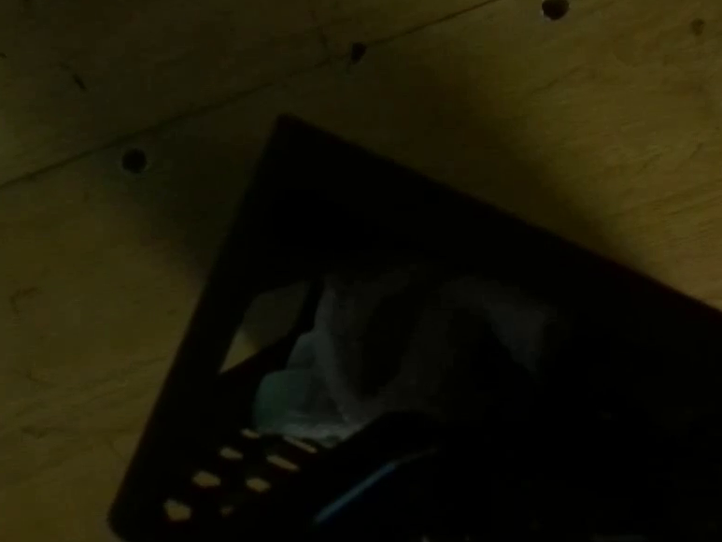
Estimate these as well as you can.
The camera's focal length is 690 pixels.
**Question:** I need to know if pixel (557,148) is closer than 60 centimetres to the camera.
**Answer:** Yes.

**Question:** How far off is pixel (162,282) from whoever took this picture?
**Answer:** The range from the camera to pixel (162,282) is 25.4 centimetres.

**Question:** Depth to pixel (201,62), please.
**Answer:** The range from the camera to pixel (201,62) is 24.9 centimetres.

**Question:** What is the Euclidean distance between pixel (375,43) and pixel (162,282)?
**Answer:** Pixel (375,43) and pixel (162,282) are 11.5 centimetres apart.

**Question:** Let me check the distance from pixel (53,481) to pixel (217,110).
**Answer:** From pixel (53,481) to pixel (217,110) it is 15.1 centimetres.

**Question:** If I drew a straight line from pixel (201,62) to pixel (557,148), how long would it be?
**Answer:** The actual distance between pixel (201,62) and pixel (557,148) is close to 12.9 centimetres.

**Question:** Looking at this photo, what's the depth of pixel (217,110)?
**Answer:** From the lens, pixel (217,110) is about 24.9 centimetres away.

